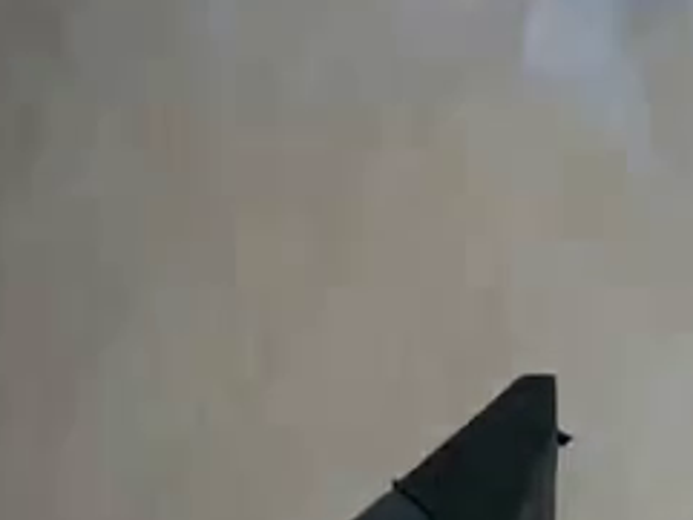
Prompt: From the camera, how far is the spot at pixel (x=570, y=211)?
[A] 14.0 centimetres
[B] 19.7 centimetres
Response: [B] 19.7 centimetres

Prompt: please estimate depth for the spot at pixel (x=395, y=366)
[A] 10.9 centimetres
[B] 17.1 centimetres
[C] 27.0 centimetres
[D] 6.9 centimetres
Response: [B] 17.1 centimetres

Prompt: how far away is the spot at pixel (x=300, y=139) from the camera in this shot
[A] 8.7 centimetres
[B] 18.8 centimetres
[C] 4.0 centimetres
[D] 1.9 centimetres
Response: [B] 18.8 centimetres

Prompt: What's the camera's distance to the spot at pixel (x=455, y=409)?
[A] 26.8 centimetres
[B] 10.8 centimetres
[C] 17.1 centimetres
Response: [C] 17.1 centimetres

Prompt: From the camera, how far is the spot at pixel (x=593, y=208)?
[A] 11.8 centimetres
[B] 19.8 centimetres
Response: [B] 19.8 centimetres

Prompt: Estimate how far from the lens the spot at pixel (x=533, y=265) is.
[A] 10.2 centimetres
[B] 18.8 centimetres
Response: [B] 18.8 centimetres

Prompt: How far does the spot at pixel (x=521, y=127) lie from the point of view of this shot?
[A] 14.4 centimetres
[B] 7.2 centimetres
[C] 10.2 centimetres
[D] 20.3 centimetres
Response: [D] 20.3 centimetres

